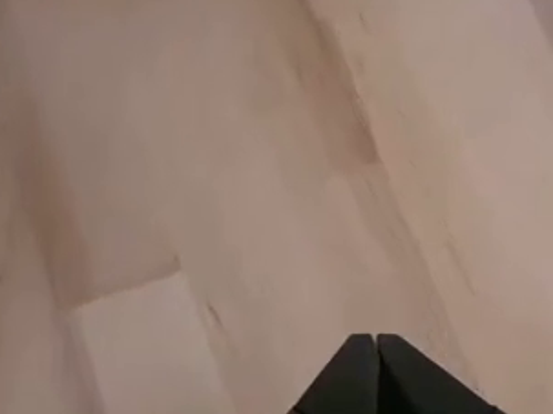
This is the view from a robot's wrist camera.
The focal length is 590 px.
Operator: Depth reading at the spot at (212,11)? A rough figure will do.
Robot: I'd estimate 27 cm.
Operator: From the viewpoint of this shot, is the spot at (398,256) under 43 cm away? Write 1 for yes and 0 for no.
Robot: 1
Operator: Does the spot at (230,30) lie beyond 10 cm of the camera? Write 1 for yes and 0 for no.
Robot: 1
Operator: What is the depth value of the spot at (280,332)? A rough figure will do.
Robot: It's roughly 22 cm from the lens.
Operator: Can you tell how far the spot at (371,201) is from the camera? A rough figure will do.
Robot: The spot at (371,201) sits about 25 cm away.
Operator: distance camera the spot at (331,245)
A rough figure will do.
Robot: About 24 cm from the camera.
